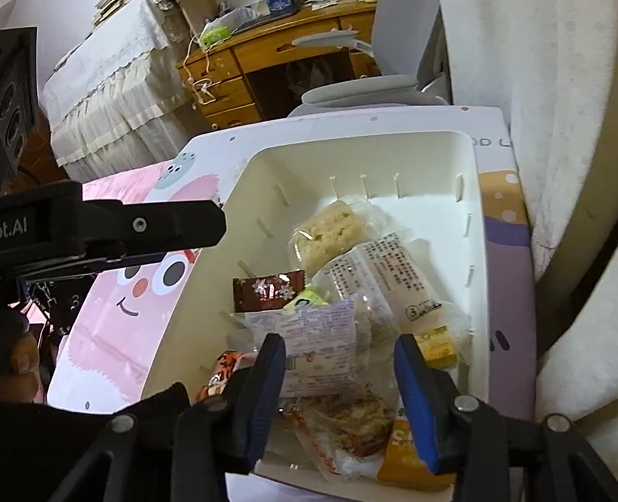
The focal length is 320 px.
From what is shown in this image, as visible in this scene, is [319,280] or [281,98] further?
[281,98]

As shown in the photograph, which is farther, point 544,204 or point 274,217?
point 274,217

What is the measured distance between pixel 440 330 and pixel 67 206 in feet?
0.762

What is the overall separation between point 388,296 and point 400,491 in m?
0.150

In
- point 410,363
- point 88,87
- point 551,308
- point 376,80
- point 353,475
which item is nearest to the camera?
point 410,363

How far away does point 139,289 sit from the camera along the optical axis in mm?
442

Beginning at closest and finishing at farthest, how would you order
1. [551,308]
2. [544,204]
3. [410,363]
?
1. [410,363]
2. [544,204]
3. [551,308]

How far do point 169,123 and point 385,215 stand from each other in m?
1.559

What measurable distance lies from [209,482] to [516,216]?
14.28 inches

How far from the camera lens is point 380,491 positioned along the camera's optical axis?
0.504 ft

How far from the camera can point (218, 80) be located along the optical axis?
4.374 ft

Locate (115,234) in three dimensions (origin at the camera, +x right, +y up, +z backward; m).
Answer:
(-0.063, 0.006, -0.090)

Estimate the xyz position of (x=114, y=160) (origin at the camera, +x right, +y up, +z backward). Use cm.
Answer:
(-130.5, 60.1, -178.1)

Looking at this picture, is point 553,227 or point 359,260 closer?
point 553,227

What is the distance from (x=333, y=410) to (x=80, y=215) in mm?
208

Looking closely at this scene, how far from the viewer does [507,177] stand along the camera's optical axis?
0.334m

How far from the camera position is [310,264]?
324mm

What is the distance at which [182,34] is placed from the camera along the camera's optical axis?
1351 millimetres

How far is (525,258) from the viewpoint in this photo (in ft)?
0.880

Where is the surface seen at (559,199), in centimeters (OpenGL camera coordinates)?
(17.7, 3.9, -17.6)

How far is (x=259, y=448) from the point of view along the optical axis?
7.3 centimetres

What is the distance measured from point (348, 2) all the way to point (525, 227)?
128.0 cm

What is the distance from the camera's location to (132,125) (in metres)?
1.544
